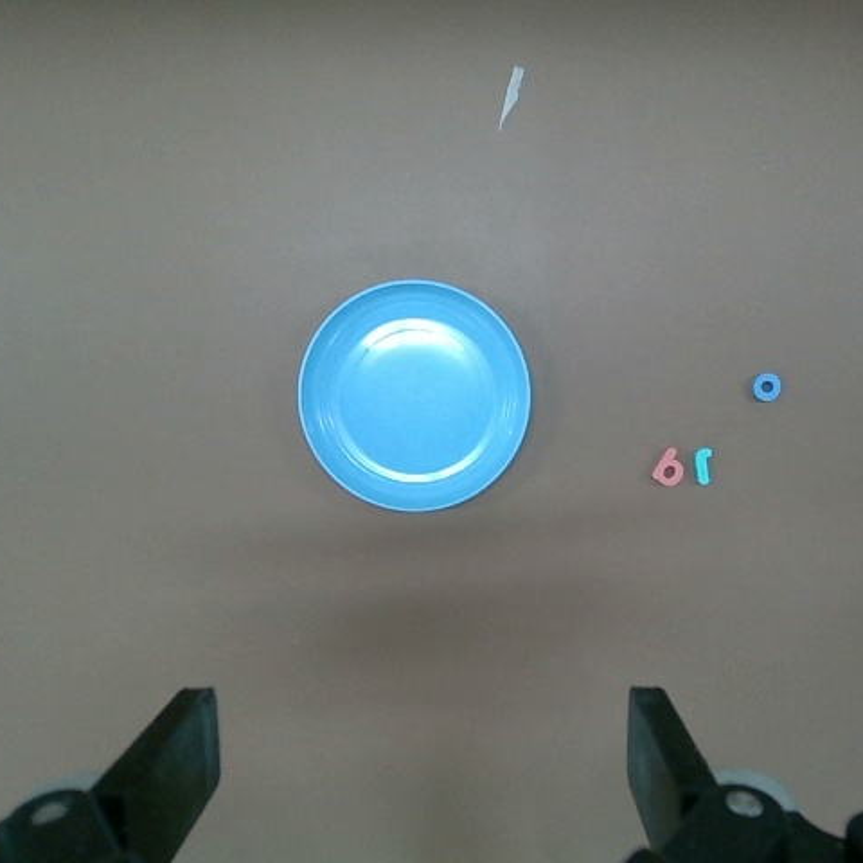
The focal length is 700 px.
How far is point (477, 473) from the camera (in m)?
0.61
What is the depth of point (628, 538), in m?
0.64
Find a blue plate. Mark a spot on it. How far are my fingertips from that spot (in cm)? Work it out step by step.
Where the fingertips would meet: at (425, 702), depth ≈ 16.4 cm
Blue plate: at (414, 398), depth ≈ 61.3 cm
Ahead = object depth − fingertip depth = 61.3 − 16.4 = 44.9 cm
Right of the fingertips ≈ -3.8 cm
Down from the fingertips ≈ -9.8 cm
Straight-line distance = √(ahead² + right² + down²) = √(44.9² + (-3.8)² + (-9.8)²) = 46.1 cm
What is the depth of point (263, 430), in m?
0.62
